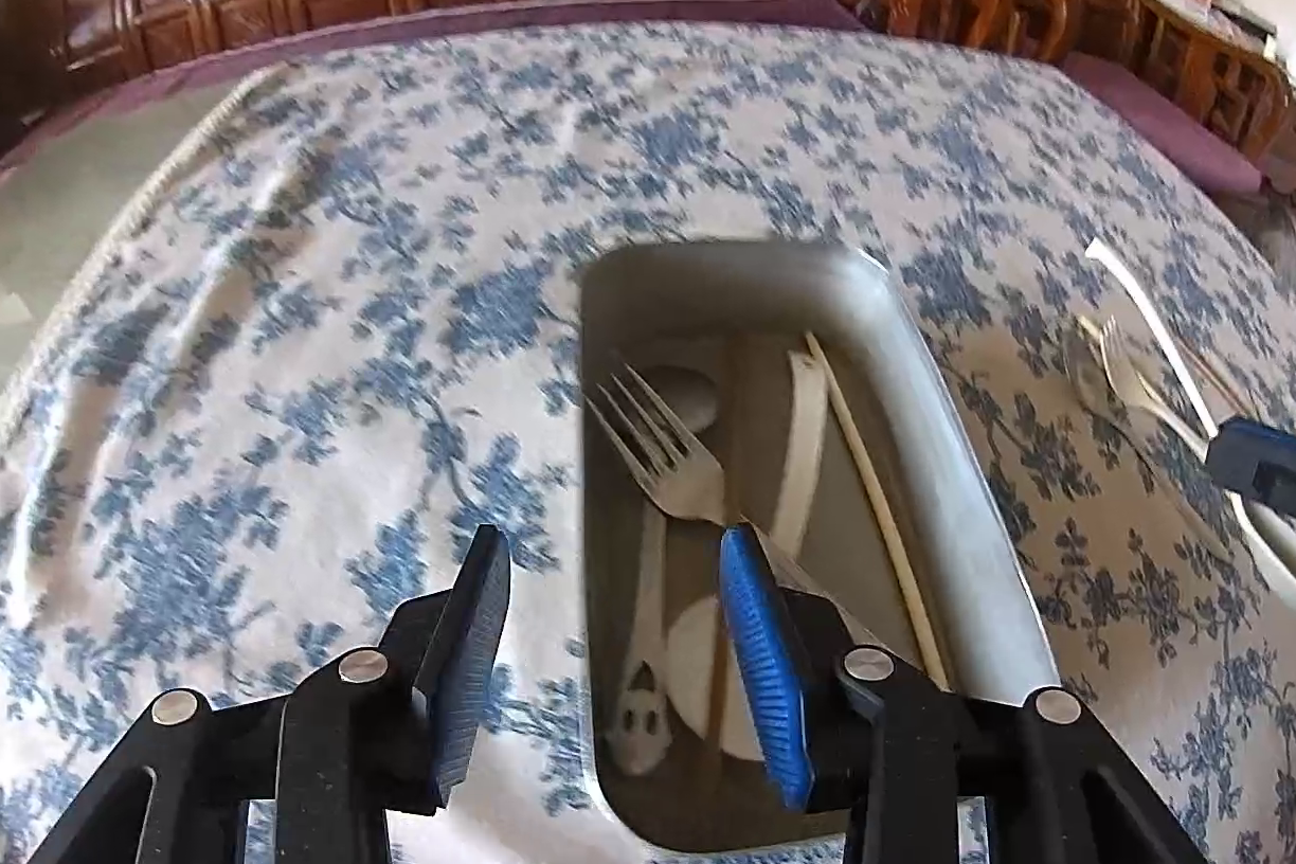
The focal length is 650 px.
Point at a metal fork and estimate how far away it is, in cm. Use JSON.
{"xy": [667, 447], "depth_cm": 23.0}
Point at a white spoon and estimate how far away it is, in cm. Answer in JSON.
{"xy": [805, 444], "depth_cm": 22.2}
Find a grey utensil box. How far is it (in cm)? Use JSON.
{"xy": [978, 505], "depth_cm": 17.4}
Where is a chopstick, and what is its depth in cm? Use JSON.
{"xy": [877, 495], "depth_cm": 22.8}
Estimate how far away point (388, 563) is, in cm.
21.7
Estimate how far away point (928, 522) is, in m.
0.213
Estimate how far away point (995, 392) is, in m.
0.269
